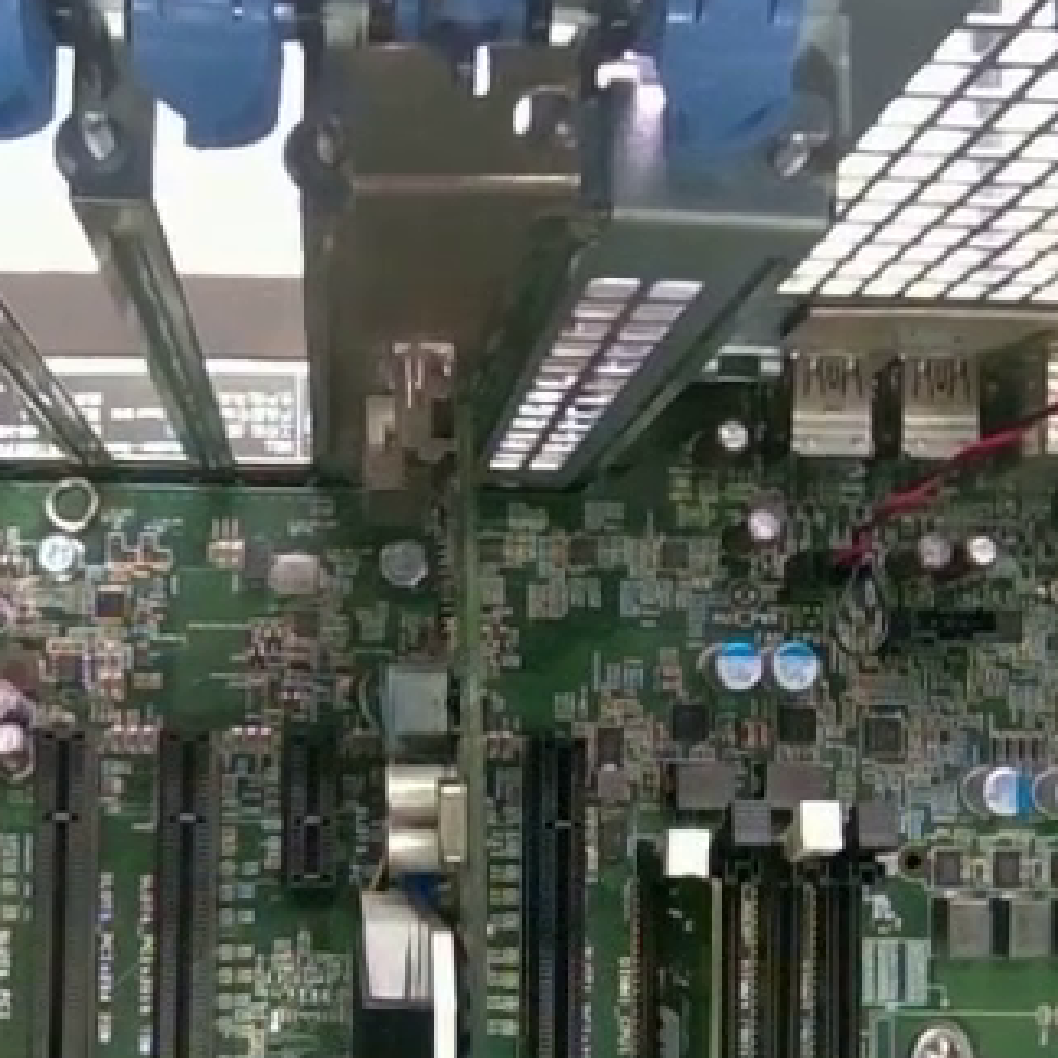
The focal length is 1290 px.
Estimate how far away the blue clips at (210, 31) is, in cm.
10.1
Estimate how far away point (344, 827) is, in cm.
21.8
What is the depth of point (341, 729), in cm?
21.9
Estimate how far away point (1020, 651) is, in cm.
22.2
